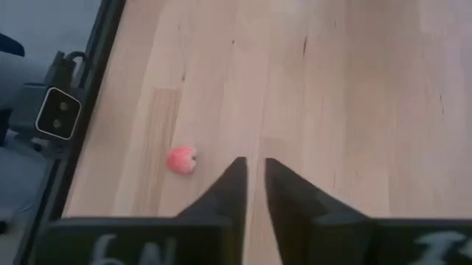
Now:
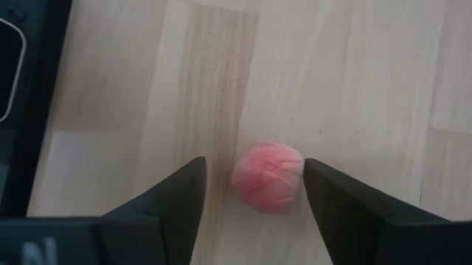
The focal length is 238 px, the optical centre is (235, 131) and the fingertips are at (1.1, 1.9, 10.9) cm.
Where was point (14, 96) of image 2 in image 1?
[74, 128]
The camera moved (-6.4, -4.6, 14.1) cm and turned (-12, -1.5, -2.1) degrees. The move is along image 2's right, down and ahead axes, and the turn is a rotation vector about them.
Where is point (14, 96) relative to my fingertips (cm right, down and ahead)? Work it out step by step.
Same point in image 1: (74, 128)
Lens distortion: small
Without the rotation = (74, 128) rotated by (12, 1.5, 2.1) degrees = (80, 72)
Disparity in x = 80 - 14 = 66 px
Pixels from centre = 80 - 235 = -155 px
Depth = (focal length × move right - pixels from centre × move ahead) / disparity = (238 × (-6.4) - (-155) × 14.1) / 66 = (-1523.2 - (-2185.5)) / 66 = 662.3 / 66 = 10.0 cm
Right of the camera = (x - centre x) × depth / focal length = (14 - 235) × 10.0 / 238 = -9.3 cm
Down from the camera = (y - centre y) × depth / focal length = (96 - 131) × 10.0 / 238 = -1.5 cm
From the fingertips = (right, down, depth) - fingertips = (-9.3, -1.5, 10.0) - (1.1, 1.9, 10.9) = (-10.4, -3.4, -0.9) cm
Is that point where the fingertips would close? no
